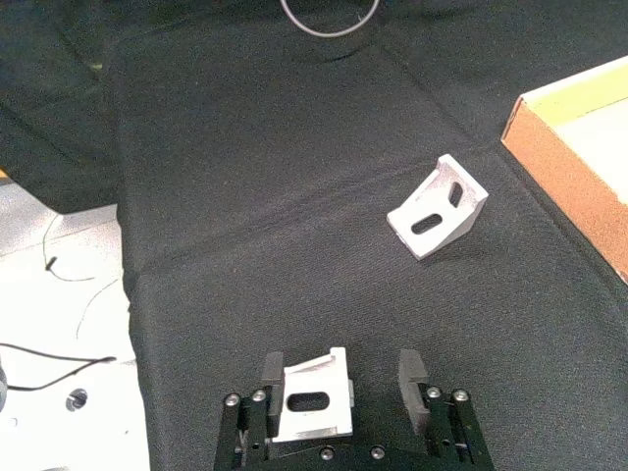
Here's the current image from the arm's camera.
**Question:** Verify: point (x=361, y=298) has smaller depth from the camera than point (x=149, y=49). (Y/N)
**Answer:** Y.

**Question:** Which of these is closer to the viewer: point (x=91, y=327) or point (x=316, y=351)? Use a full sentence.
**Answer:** Of point (x=91, y=327) and point (x=316, y=351), nearest the camera position is point (x=316, y=351).

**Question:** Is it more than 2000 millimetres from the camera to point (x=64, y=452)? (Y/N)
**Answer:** N.

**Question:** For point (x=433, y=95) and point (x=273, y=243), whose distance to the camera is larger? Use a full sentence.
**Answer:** Seen from the camera, of point (x=433, y=95) and point (x=273, y=243) the further one is point (x=433, y=95).

